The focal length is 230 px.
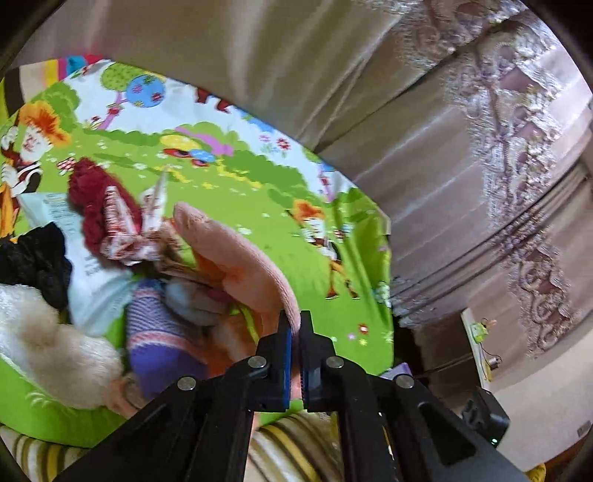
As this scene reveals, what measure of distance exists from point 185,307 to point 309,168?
56.2 centimetres

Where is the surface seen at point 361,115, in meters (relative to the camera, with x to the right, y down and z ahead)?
(0.186, -0.380, 0.509)

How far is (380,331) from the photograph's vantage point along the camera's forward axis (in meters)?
0.471

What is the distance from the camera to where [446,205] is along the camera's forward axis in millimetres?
739

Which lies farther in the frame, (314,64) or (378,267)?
(378,267)

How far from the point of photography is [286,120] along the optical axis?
1.741 ft

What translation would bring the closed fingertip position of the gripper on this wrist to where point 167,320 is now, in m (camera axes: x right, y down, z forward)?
(-0.105, 0.020, 0.038)

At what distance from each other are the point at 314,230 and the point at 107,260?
1.394 feet

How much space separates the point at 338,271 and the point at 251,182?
0.859 ft

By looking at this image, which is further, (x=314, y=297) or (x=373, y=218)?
(x=373, y=218)

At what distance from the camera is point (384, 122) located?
0.509m

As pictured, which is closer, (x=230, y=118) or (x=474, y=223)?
(x=230, y=118)

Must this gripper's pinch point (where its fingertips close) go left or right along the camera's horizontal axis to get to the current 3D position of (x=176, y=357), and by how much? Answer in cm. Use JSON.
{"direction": "left", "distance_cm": 9.0}

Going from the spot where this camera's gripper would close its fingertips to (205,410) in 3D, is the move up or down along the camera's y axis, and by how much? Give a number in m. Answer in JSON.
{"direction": "down", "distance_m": 0.017}

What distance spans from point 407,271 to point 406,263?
0.108m

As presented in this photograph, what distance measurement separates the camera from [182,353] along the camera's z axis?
0.155 m

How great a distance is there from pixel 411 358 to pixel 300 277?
1.824 metres

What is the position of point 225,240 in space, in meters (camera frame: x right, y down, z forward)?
(-0.036, -0.009, 0.122)

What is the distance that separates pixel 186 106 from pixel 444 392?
93.75 inches

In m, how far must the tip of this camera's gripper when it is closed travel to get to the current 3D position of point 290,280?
0.241

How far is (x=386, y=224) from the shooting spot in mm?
539

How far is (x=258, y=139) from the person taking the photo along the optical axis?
523 mm

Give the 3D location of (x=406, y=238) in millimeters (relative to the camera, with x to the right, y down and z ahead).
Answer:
(498, -79, 905)

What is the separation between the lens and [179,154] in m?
0.351

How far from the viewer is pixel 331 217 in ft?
1.966

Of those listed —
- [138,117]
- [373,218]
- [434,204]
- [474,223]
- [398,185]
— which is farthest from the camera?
[474,223]

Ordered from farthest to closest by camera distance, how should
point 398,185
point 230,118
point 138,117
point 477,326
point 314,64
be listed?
point 477,326 > point 398,185 > point 230,118 > point 314,64 > point 138,117
